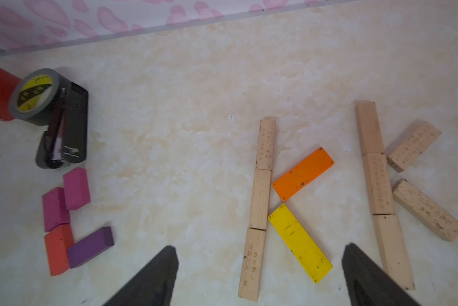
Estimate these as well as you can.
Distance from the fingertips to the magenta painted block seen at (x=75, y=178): 0.378 meters.
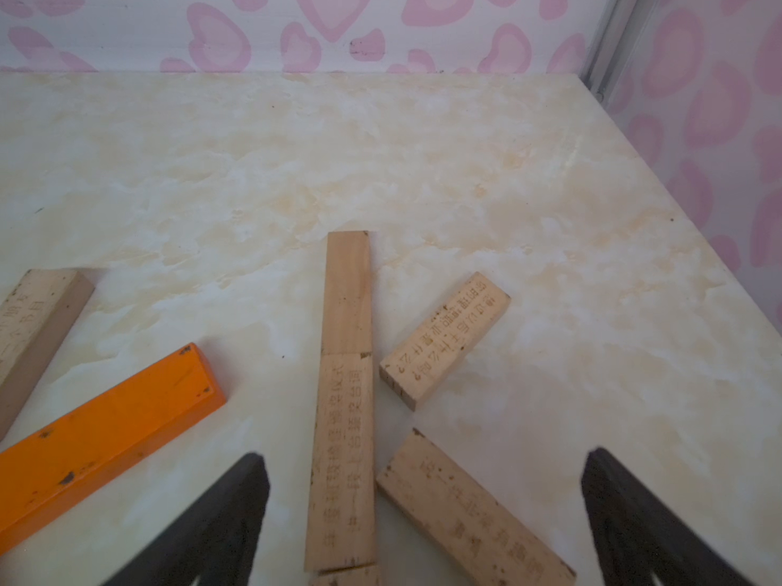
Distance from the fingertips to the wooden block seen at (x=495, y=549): 0.062 meters.
